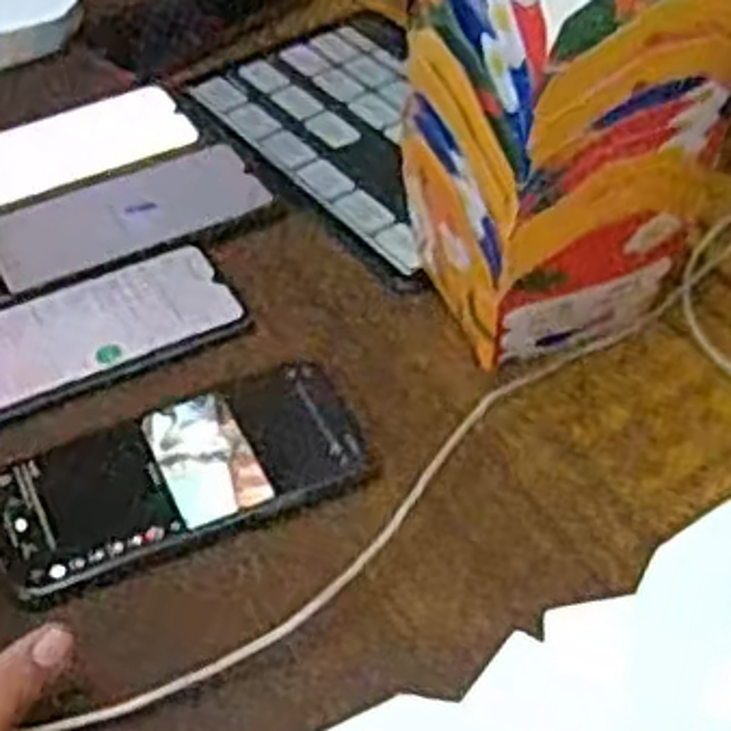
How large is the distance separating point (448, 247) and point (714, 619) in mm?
208

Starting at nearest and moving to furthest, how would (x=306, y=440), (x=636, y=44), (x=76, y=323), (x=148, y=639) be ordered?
(x=636, y=44) → (x=148, y=639) → (x=306, y=440) → (x=76, y=323)

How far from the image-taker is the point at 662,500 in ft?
1.88

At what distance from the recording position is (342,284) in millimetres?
671

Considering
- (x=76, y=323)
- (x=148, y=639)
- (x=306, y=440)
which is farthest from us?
(x=76, y=323)

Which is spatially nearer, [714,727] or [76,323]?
[714,727]

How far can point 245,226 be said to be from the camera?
0.70 m

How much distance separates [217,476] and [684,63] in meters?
0.27

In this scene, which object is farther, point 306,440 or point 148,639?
point 306,440

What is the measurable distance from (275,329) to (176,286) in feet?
0.20

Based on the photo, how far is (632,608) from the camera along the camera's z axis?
50.5 centimetres

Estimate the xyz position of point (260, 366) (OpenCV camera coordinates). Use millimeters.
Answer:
(-52, 0, 626)

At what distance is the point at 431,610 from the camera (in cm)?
52.9

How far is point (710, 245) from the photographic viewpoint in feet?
2.25

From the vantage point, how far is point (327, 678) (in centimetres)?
50.8

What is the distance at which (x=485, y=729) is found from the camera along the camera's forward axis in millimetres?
493

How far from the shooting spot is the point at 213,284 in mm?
666

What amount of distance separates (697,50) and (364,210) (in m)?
0.27

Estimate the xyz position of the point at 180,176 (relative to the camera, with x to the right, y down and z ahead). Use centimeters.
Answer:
(-10.8, -11.0, 73.5)

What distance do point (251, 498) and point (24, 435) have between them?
11.7 cm

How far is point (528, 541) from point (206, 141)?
336 mm

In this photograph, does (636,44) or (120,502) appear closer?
(636,44)

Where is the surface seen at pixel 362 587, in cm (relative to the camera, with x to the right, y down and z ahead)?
(-0.2, 9.2, 53.7)
